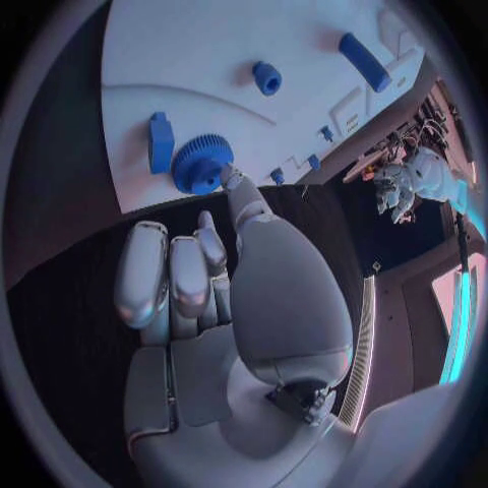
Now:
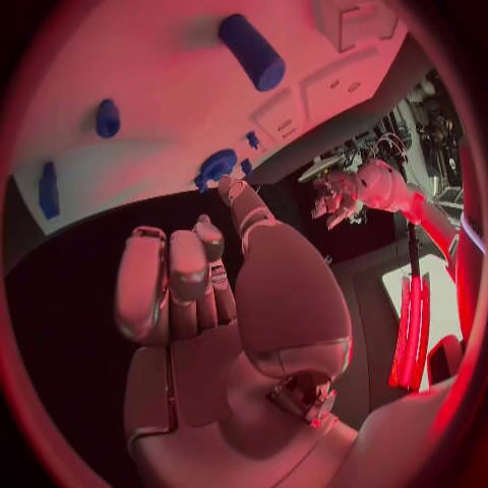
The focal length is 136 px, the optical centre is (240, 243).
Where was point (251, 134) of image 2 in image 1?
[325, 128]
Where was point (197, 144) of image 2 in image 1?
[288, 134]
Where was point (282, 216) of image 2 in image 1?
[329, 218]
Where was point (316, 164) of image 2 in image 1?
[360, 161]
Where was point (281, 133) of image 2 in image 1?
[347, 127]
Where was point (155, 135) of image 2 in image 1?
[267, 116]
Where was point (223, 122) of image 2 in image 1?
[312, 115]
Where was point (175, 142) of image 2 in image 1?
[276, 128]
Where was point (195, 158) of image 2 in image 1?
[282, 148]
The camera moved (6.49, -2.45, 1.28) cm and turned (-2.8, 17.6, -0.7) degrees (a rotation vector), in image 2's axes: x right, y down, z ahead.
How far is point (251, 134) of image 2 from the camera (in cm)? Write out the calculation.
In image 1: (325, 128)
Lens distortion: too large to triangulate
Depth by eye ≈ 16.5 cm
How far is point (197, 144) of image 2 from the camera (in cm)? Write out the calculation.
In image 1: (288, 134)
Lens distortion: too large to triangulate
Depth by eye ≈ 13.6 cm
